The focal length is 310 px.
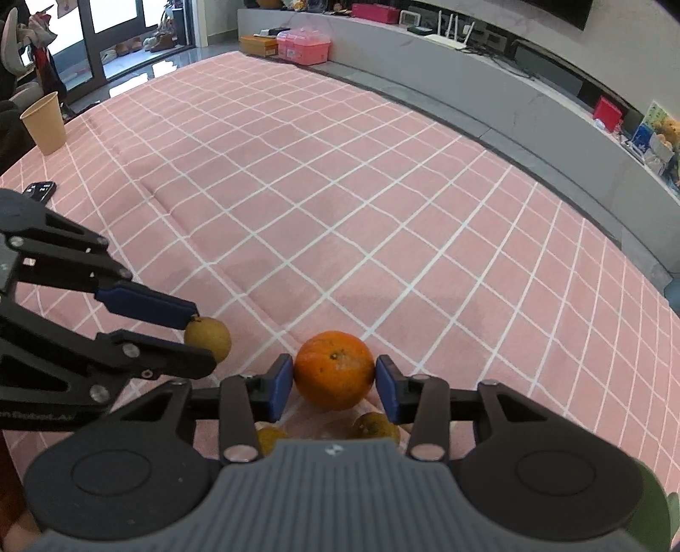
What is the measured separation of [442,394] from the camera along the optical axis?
0.284 feet

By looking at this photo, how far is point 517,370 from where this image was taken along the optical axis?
0.625ft

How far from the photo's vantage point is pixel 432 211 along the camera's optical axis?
269 millimetres

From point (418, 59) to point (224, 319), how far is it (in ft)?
5.330

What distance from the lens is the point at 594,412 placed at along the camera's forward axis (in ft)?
0.561

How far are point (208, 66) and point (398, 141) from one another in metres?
0.430

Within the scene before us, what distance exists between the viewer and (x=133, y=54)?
2049 mm

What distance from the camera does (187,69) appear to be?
468 millimetres

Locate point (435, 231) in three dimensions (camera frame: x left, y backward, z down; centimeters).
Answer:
(-8.5, -25.5, -4.9)

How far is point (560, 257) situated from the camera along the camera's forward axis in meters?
0.255

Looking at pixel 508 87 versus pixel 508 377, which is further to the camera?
pixel 508 87

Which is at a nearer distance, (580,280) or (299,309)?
(299,309)

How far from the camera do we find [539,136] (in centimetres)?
108.8

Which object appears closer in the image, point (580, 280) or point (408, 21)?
point (580, 280)

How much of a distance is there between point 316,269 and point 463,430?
0.474 feet

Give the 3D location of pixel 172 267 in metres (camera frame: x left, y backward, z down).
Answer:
(0.120, -0.216, -0.016)

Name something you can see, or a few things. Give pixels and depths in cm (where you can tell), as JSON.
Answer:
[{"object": "paper cup", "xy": [45, 123]}, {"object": "dark remote", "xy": [41, 190]}, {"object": "orange", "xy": [334, 370], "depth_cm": 13.9}]

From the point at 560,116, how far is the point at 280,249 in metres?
1.420
